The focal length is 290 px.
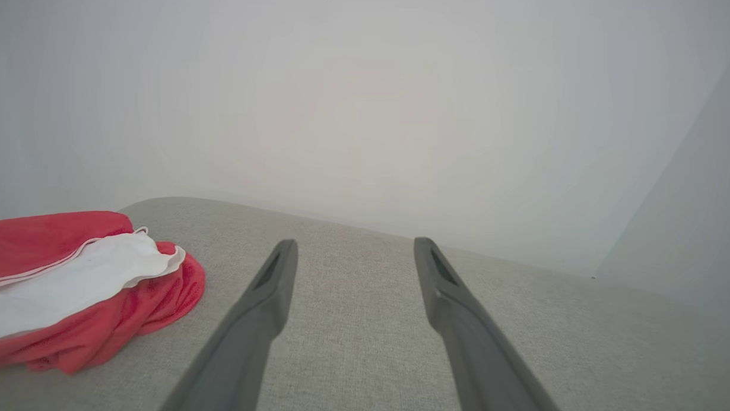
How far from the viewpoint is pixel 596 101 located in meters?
0.531

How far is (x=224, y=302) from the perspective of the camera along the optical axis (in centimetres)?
25.7

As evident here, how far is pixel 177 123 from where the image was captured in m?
0.509

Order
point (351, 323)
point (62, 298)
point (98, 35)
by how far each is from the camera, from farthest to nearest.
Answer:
point (98, 35), point (351, 323), point (62, 298)

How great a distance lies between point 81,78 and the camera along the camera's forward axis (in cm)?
46.9

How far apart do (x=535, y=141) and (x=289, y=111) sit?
46.6cm

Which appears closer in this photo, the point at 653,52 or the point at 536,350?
the point at 536,350

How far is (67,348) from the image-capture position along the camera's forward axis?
6.99 inches

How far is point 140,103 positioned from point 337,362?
1.811 ft

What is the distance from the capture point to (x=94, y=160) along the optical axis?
0.531 meters

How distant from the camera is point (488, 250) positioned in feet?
2.182

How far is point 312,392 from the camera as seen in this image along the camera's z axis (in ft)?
0.677

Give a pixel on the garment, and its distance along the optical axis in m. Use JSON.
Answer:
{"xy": [82, 289], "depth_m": 0.192}

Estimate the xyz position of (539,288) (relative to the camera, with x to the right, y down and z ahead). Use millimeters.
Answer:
(217, 103, 364)

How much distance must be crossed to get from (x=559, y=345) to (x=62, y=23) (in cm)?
83.2

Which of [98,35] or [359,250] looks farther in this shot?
[98,35]

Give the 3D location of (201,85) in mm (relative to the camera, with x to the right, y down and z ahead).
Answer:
(-281, -207, 482)

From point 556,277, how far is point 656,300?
166mm
